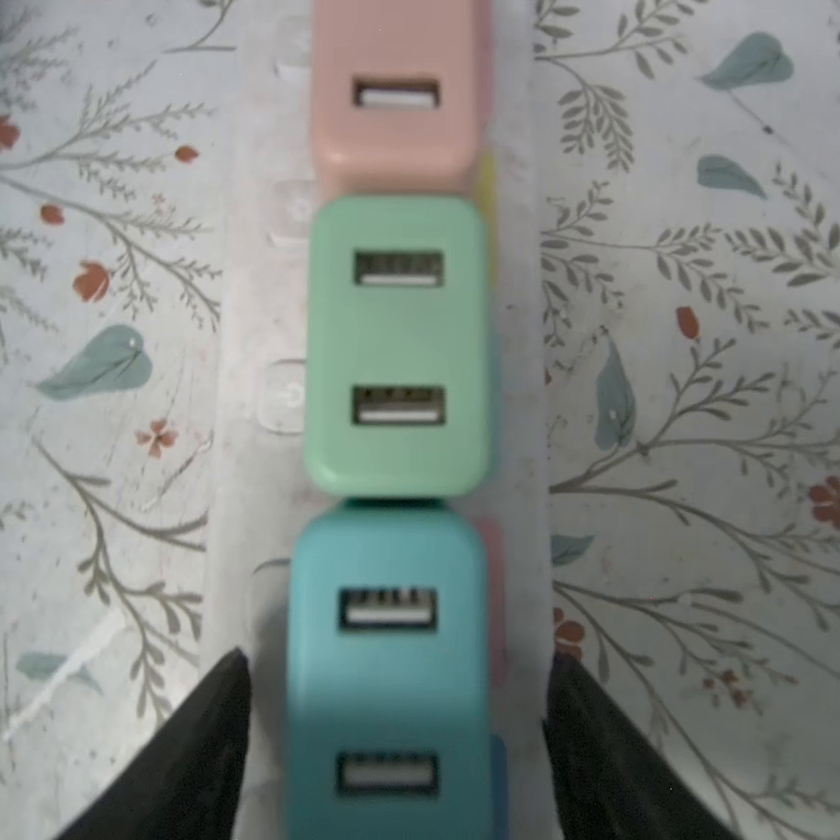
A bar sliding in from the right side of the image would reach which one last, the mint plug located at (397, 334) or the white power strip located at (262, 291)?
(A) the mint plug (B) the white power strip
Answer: B
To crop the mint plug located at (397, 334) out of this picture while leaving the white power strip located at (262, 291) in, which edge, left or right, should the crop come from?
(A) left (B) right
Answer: B
